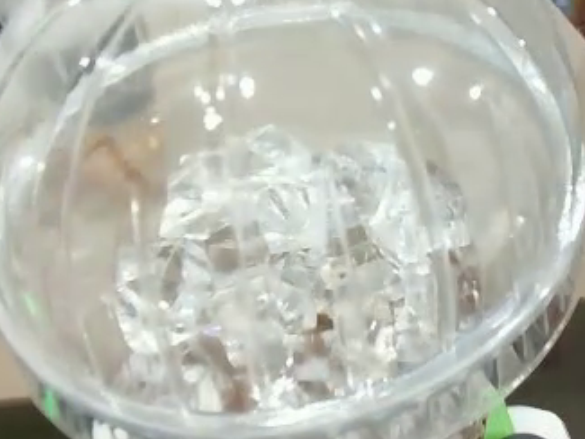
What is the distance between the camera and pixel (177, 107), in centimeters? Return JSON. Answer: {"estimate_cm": 8.5}
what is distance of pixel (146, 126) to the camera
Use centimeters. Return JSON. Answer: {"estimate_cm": 8.5}
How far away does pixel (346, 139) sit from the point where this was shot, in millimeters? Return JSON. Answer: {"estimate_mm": 81}
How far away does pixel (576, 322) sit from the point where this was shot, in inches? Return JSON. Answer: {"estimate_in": 10.2}
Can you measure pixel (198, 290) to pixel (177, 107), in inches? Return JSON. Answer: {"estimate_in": 1.0}
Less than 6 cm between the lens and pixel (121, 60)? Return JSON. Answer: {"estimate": false}
